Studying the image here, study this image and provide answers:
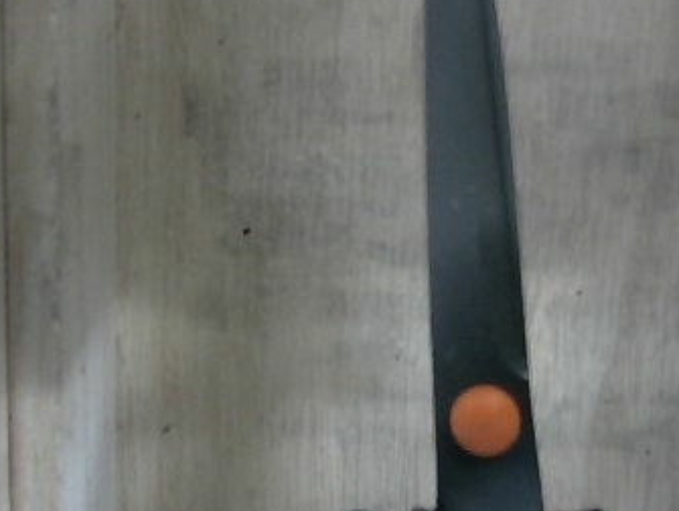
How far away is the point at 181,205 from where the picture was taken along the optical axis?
206mm

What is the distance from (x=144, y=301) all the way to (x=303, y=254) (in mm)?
36

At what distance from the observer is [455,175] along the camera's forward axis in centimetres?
12.6

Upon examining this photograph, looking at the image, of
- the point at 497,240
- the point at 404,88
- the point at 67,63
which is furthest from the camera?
the point at 404,88

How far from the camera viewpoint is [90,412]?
0.194 metres

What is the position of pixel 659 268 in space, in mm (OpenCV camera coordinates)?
(69, 3, 199)

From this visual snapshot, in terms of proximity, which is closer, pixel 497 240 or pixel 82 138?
pixel 497 240

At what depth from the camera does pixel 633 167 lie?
0.650 ft

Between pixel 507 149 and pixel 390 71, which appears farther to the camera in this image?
pixel 390 71

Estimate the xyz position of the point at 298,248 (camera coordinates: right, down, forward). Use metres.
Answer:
(-0.009, -0.002, 0.204)

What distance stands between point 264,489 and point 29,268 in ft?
0.238

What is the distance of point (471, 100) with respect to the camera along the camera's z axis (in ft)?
0.413

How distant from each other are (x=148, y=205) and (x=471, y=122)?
10.0 centimetres

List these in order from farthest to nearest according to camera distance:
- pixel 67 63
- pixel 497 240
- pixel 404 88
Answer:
pixel 404 88
pixel 67 63
pixel 497 240

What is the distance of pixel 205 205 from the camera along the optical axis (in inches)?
8.09

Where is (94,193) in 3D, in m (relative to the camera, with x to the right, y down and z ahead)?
(-0.049, -0.012, 0.193)

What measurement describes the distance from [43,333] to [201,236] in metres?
0.043

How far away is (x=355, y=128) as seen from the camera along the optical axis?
0.201 metres

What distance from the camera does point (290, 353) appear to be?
0.676ft

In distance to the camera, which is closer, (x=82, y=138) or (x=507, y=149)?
(x=507, y=149)

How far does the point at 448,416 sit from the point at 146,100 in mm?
110

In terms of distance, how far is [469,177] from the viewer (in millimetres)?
126
